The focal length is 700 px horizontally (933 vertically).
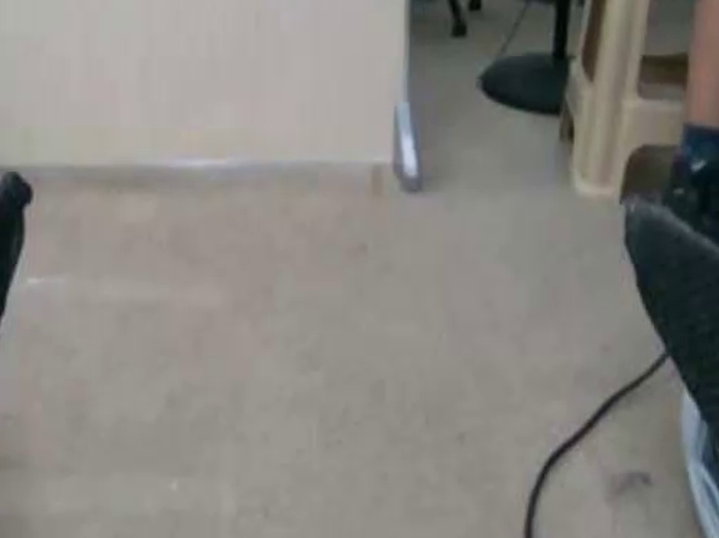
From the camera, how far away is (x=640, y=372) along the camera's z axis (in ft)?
3.138

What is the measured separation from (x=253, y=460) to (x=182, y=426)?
108 mm

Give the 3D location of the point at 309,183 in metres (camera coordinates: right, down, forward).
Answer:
(-0.105, -0.131, 1.439)

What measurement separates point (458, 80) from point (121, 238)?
1.125m

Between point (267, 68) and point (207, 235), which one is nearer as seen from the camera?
point (207, 235)

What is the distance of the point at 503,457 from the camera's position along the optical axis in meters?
0.826

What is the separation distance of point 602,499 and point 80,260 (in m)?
0.858

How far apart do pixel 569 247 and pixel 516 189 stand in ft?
0.720

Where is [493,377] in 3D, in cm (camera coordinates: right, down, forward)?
(16.9, 10.4, 94.7)

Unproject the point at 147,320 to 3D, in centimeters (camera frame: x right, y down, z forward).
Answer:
(-31.9, 5.8, 104.0)

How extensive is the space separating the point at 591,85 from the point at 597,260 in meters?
0.371

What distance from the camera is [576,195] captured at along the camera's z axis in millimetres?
1413

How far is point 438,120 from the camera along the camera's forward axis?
1.761 metres

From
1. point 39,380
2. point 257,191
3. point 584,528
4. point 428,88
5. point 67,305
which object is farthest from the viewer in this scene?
point 428,88

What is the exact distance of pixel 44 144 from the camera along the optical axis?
1.479 m

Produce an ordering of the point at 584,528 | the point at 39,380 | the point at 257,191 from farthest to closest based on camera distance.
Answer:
the point at 257,191 → the point at 39,380 → the point at 584,528

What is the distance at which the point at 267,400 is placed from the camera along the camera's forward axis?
89.8 cm

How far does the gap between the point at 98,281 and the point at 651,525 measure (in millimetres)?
824

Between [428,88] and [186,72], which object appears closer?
[186,72]

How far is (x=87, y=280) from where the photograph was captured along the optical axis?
1.127m

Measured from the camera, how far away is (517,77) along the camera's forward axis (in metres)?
1.935

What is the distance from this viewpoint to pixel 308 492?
30.53 inches

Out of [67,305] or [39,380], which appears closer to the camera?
[39,380]
